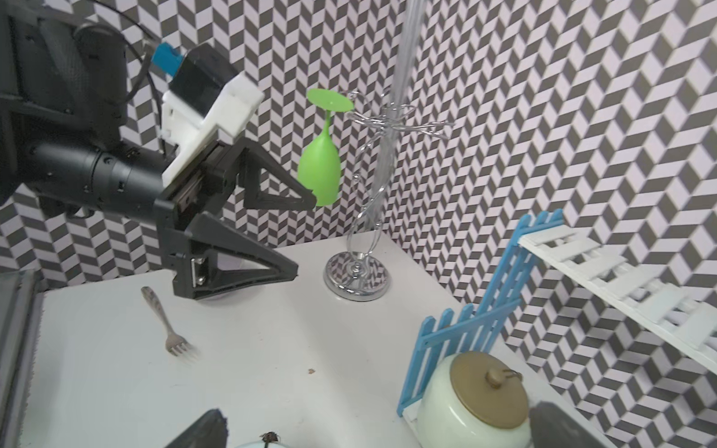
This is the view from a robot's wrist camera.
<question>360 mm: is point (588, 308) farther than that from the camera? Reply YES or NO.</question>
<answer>YES.</answer>
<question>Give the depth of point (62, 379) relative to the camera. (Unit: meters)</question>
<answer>0.397 m.</answer>
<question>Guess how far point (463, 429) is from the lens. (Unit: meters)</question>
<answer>0.325 m.</answer>
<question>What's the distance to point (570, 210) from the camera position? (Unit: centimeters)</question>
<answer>48.7 cm.</answer>
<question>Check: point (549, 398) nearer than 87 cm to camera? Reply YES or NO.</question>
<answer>YES.</answer>
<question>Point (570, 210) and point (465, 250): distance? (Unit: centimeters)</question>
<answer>20.7 cm.</answer>
